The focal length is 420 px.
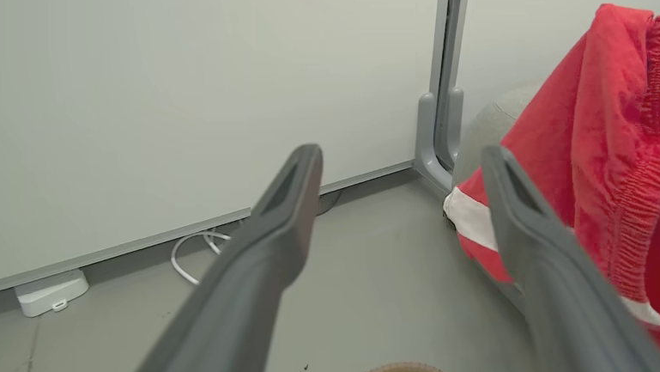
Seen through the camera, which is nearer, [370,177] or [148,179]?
[148,179]

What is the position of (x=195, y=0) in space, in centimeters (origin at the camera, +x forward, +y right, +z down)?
(60.9, -19.0, -26.4)

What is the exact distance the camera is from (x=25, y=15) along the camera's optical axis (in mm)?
554

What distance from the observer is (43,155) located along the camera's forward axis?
654 millimetres

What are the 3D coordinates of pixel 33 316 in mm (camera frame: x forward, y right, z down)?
(770, -457, 200)

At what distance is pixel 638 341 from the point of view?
0.056 m

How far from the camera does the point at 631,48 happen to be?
0.582 feet

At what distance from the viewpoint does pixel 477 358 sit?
636 mm

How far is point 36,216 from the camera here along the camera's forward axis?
698mm

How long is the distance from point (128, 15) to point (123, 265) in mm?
461

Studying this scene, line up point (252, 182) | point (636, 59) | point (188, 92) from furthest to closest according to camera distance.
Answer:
point (252, 182) → point (188, 92) → point (636, 59)

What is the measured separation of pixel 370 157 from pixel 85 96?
49.7 centimetres

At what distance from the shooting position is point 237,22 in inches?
25.43

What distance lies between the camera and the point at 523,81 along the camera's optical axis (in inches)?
37.35

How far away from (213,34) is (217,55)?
0.032 m

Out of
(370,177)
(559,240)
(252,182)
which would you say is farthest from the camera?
(370,177)

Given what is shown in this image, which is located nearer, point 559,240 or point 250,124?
point 559,240

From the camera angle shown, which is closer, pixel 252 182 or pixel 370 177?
pixel 252 182

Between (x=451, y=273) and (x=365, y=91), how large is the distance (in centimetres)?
37.9

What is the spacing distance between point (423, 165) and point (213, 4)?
541mm

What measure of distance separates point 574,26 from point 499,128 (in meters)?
0.586

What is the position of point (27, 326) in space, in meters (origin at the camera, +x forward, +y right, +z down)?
(0.754, -0.455, 0.211)

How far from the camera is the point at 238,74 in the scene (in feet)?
2.266
